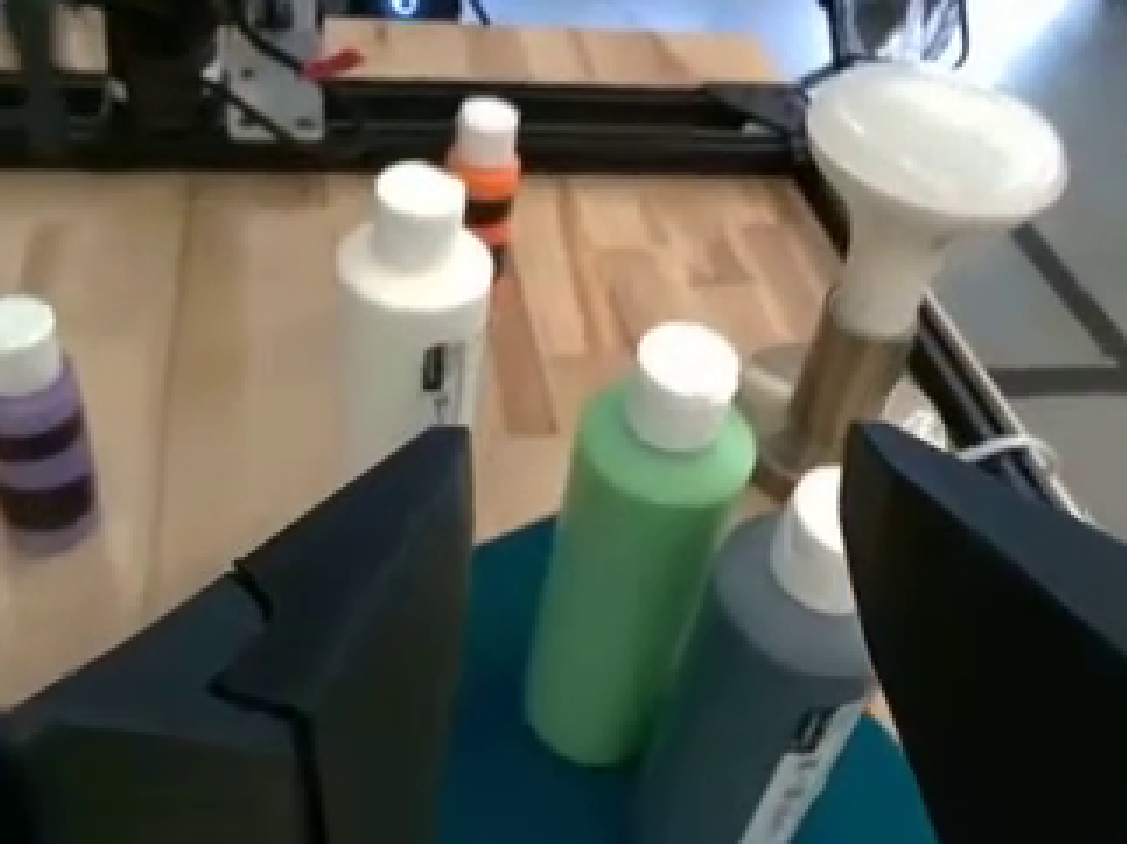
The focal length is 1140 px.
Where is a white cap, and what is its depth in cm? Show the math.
Position in the image: (687, 355)
Edge pixels: (671, 451), (696, 324)
Span in pixels = √((696 - 671)² + (451 - 324)²) = 129 px
True span ≈ 3.4 cm
Distance = focal length · true span / span in pixels = 1140 · 3.4 / 129 = 30.0 cm
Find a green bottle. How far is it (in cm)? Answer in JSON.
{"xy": [663, 450], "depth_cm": 30.3}
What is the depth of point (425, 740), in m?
0.088
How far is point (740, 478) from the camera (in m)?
0.306
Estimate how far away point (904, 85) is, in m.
0.419
